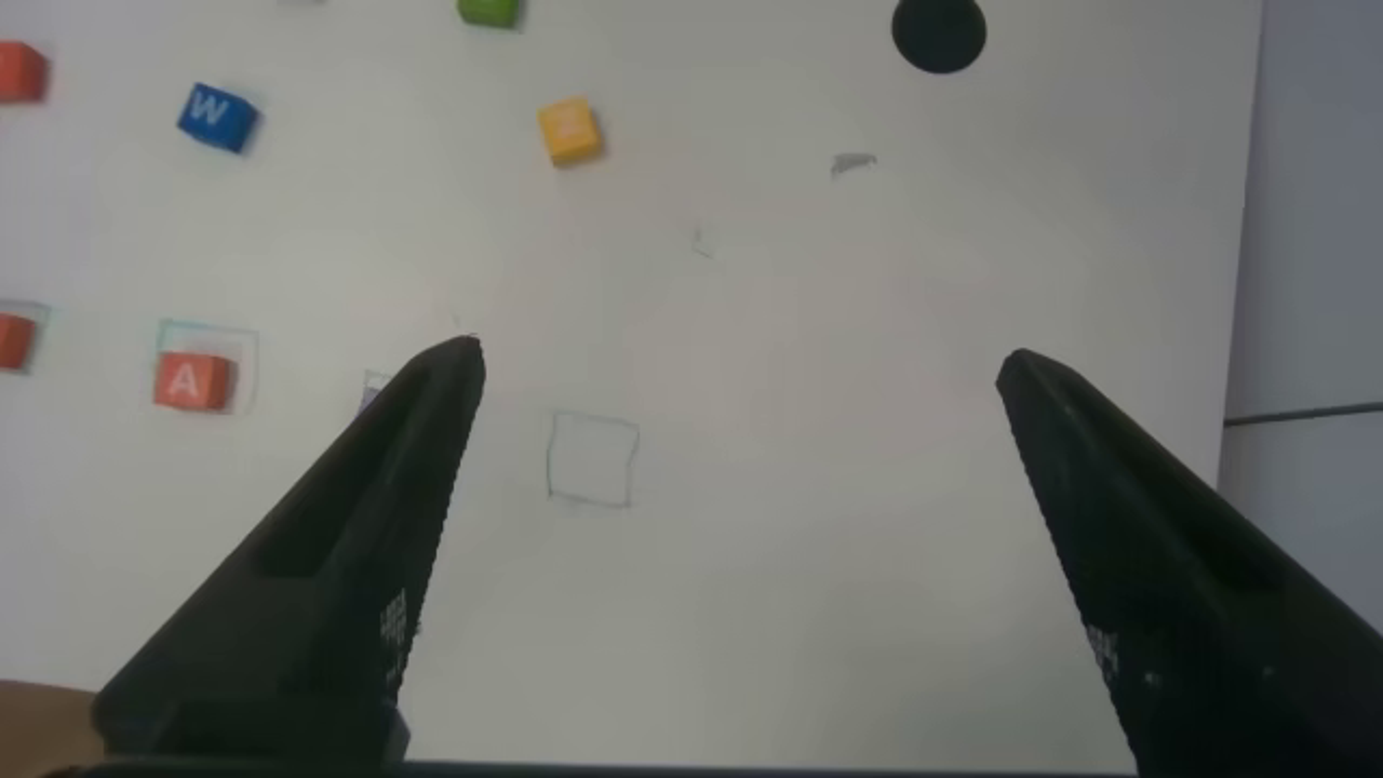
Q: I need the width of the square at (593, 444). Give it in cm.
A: 4.8 cm
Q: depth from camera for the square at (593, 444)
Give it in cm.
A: 40.2 cm
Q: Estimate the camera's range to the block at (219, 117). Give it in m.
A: 0.399 m
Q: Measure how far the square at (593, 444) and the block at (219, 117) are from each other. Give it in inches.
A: 11.2 in
